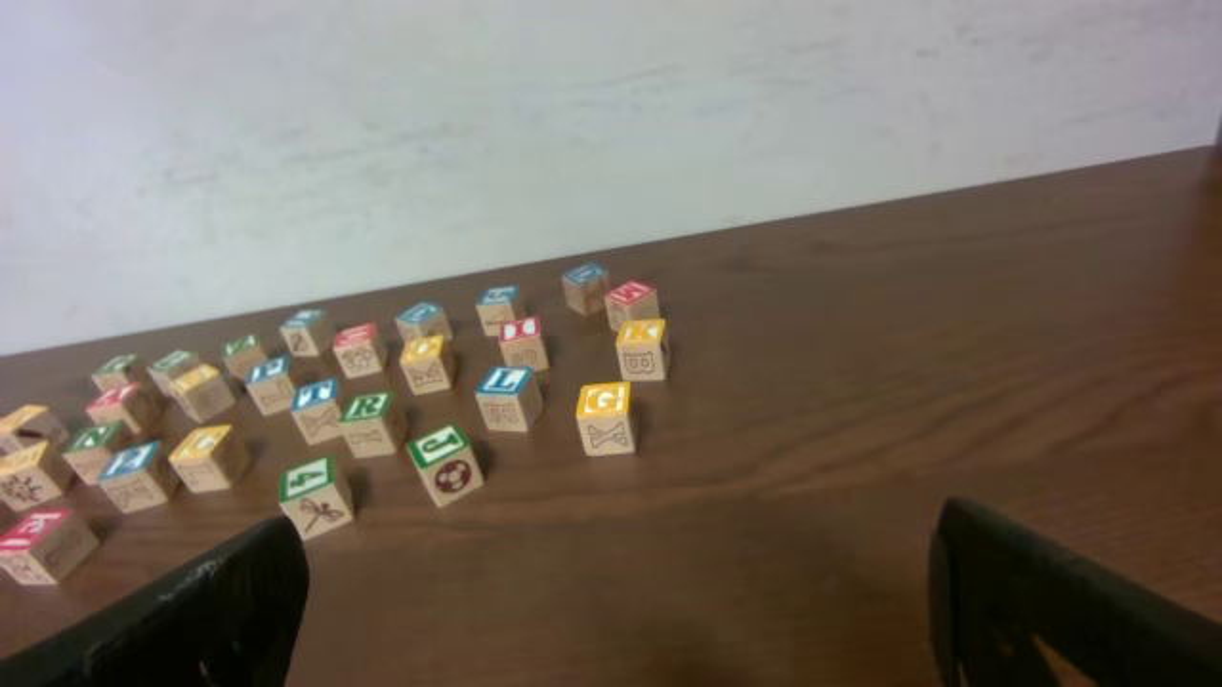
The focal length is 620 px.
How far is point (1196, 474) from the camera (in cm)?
27.5
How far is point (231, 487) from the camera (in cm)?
40.2
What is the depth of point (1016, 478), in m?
0.292
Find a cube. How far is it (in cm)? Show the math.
Position in the image: (443, 457)
Edges: (433, 434), (461, 495)
Size in the image = √((461 - 433)² + (495 - 434)²) = 67 px
Physical size ≈ 3.8 cm
Distance from the camera = focal length · physical size / size in the image = 620 · 3.8 / 67 = 35.2 cm
